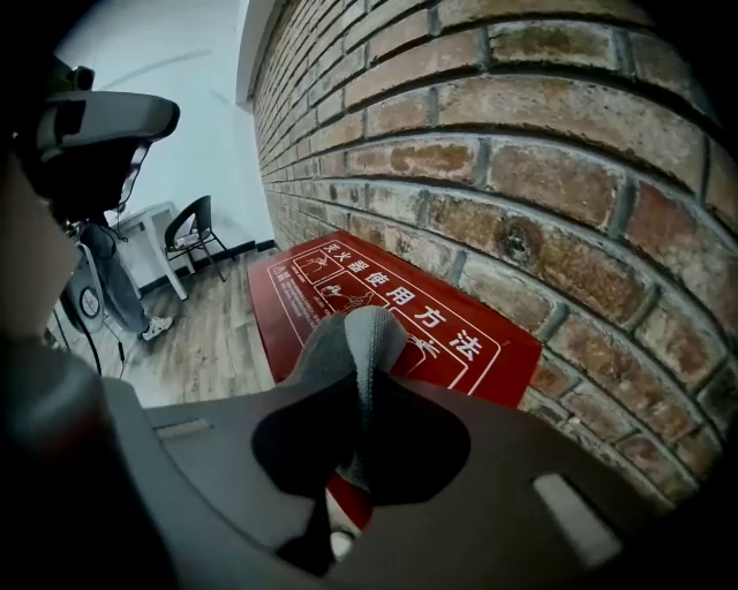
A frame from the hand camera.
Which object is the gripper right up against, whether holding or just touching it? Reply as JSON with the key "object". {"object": "red box with white Chinese writing"}
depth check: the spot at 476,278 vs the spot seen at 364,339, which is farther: the spot at 476,278
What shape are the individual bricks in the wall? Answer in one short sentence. The bricks are rectangular, though the lens makes their rows look curved.
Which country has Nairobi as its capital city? Kenya
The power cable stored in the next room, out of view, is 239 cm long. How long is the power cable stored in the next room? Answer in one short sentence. The power cable is 239 cm long.
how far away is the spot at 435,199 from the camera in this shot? roughly 17.9 cm
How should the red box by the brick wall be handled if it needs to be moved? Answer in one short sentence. Keep it upright and move it slowly, as it may hold heavy fire extinguishers.
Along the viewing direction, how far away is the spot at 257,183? roughly 129.1 cm
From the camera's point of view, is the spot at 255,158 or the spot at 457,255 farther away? the spot at 255,158
